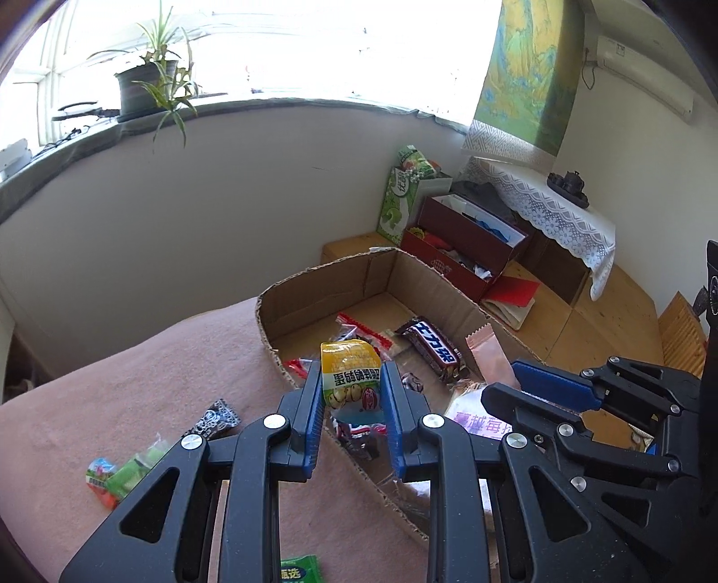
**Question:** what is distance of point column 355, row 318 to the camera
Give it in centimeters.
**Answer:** About 29.0 centimeters

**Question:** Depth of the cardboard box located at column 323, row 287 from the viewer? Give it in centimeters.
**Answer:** About 26.2 centimeters

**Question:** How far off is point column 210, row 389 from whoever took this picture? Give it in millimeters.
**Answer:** About 207 millimeters

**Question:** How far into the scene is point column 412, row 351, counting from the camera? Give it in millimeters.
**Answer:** About 265 millimeters

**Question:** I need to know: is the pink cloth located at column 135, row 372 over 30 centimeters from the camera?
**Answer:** No

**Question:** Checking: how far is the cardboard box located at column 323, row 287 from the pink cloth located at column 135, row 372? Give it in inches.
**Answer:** About 8.3 inches

